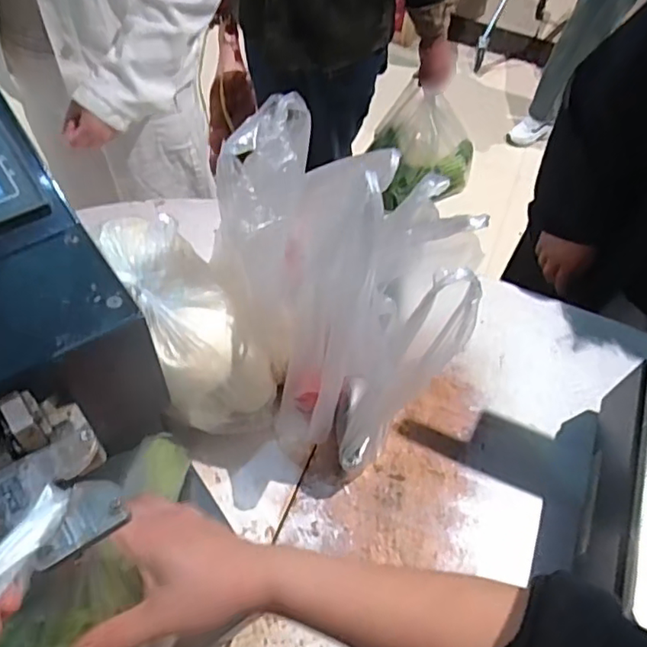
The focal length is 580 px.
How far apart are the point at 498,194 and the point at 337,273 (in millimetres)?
1744

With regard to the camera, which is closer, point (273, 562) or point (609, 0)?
point (273, 562)

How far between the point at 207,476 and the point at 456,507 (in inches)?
11.32

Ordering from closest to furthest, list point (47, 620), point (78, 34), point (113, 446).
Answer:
point (47, 620) < point (113, 446) < point (78, 34)

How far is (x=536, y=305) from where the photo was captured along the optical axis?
2.713ft

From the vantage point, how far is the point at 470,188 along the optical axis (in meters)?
2.158

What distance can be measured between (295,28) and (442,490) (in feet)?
2.891

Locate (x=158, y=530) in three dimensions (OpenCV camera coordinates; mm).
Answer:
(-109, 137, 384)

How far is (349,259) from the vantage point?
481 millimetres

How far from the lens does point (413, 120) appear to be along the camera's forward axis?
1.358 meters

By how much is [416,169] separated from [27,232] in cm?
115.7

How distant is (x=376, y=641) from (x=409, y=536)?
0.319 meters

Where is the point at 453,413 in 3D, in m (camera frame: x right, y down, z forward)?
(0.163, 0.114, 0.730)

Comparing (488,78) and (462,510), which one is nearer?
(462,510)

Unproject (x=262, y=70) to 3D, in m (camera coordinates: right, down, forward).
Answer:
(-0.125, -0.521, 1.198)

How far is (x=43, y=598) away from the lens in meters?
0.334

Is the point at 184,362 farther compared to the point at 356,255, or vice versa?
the point at 184,362

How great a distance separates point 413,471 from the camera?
0.691 metres

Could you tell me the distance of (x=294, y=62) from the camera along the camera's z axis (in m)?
1.152

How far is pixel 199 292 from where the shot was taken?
22.76 inches

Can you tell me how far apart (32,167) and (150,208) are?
0.538 meters

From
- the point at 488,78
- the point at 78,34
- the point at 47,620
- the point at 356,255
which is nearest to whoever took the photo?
the point at 47,620

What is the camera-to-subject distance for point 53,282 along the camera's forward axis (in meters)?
0.349
